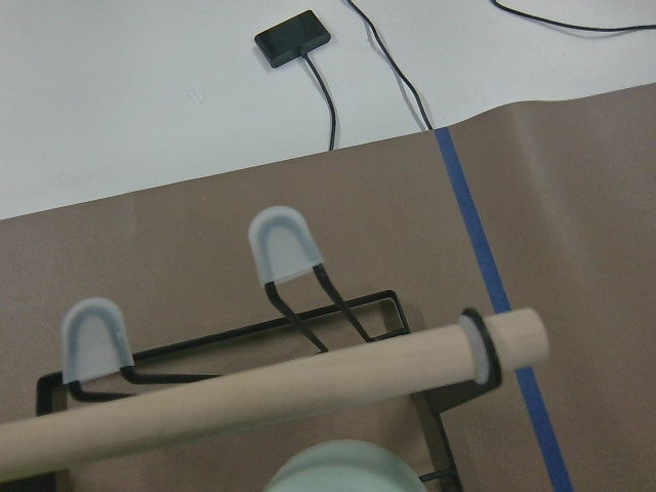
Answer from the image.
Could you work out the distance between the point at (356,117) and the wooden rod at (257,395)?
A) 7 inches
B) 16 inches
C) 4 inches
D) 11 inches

B

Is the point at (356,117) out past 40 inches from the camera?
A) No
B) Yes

A

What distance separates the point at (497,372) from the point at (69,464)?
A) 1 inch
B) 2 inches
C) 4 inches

C

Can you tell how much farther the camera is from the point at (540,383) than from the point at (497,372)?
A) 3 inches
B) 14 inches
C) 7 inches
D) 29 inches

C

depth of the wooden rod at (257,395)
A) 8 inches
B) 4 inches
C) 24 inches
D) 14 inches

B

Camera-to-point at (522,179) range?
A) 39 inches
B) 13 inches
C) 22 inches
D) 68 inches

B

